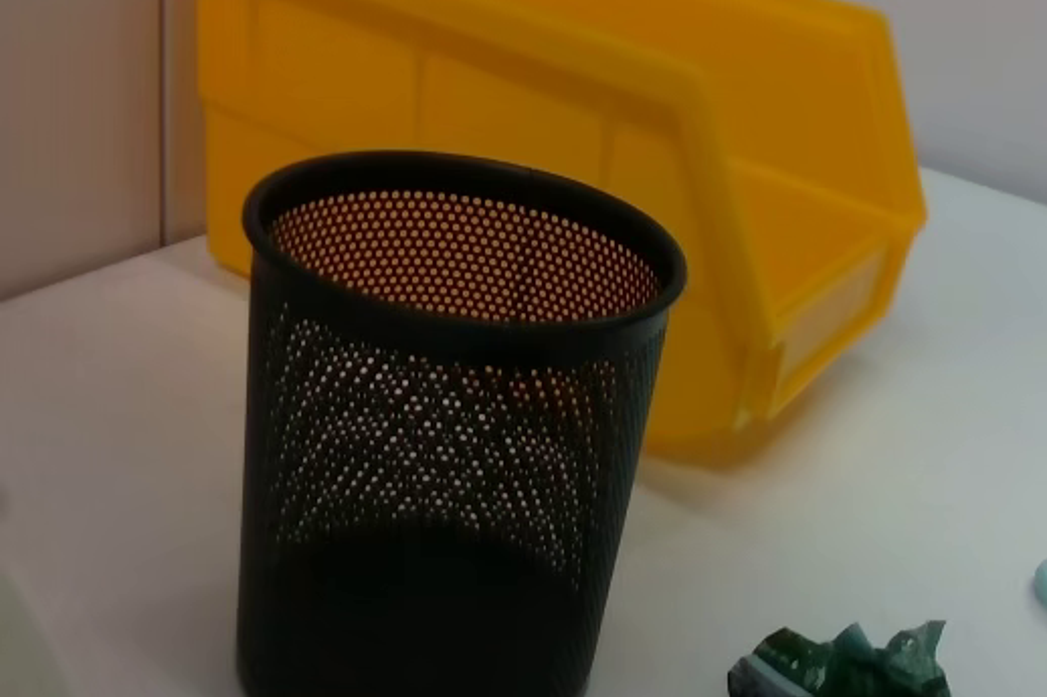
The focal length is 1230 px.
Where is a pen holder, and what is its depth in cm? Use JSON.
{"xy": [443, 455], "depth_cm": 21.6}
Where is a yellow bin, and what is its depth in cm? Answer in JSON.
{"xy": [607, 132], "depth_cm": 32.4}
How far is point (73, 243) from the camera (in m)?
0.408
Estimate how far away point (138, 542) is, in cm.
29.9
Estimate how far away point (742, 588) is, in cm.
32.8
